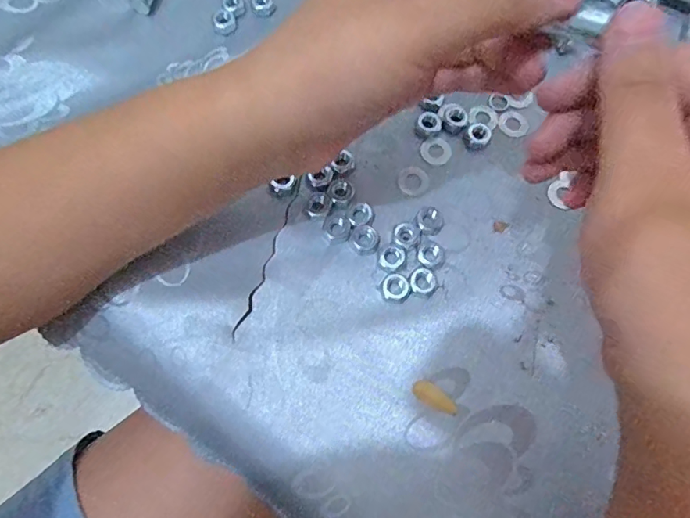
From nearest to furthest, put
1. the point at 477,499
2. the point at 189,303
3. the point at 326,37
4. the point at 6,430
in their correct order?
the point at 326,37 → the point at 477,499 → the point at 189,303 → the point at 6,430

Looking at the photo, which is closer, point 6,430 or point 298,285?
point 298,285

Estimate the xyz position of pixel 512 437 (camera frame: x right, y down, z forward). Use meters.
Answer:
(0.074, 0.079, 0.209)

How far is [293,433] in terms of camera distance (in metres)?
0.206

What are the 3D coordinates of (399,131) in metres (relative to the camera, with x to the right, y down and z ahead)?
(0.030, -0.069, 0.258)

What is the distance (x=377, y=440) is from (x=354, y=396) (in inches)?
0.82

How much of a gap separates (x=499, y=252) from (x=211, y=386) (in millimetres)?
153

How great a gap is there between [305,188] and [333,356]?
0.281 feet

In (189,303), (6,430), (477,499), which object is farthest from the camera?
(6,430)

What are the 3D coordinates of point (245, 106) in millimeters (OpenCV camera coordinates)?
(-34, -53, 163)

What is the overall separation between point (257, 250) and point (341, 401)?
0.269 ft

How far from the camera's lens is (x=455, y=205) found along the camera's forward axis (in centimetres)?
24.4

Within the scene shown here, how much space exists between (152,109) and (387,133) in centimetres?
12.7

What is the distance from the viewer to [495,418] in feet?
0.694

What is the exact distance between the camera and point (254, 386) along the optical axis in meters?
0.211

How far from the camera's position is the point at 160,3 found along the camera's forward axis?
0.283 m

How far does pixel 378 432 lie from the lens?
0.679 feet

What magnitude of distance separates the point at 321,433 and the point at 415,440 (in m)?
0.041

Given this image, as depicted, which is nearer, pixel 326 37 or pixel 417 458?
pixel 326 37

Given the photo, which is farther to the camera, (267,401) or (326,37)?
(267,401)

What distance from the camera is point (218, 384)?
0.697 feet

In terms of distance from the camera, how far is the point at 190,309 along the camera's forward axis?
0.722ft

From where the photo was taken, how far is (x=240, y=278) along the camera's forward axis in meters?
0.226
